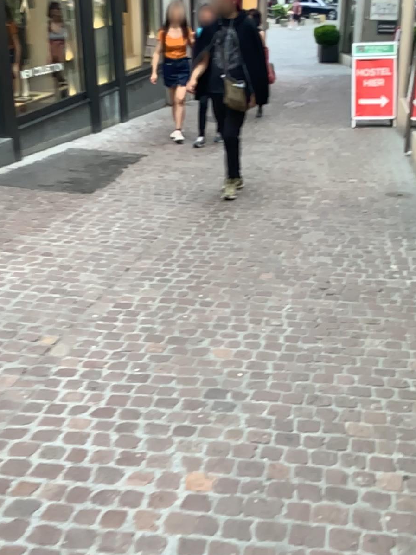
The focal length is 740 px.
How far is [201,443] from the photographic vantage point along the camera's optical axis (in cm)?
272

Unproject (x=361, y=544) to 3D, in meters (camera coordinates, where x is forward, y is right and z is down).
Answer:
(2.15, 0.46, 0.80)

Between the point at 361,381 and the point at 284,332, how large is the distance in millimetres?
624

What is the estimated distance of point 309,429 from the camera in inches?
110

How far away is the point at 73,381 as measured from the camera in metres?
3.22

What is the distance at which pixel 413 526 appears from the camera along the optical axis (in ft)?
7.26

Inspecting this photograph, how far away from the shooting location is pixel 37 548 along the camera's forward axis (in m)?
2.19

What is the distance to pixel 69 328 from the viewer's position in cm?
376

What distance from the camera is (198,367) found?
3330mm

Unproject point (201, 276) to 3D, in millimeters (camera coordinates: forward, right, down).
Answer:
(4515, -38, -6)

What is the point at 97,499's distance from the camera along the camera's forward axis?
2.41 m

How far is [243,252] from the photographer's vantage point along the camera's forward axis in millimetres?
4962

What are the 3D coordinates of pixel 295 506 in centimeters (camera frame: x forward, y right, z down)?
(234, 28, 74)
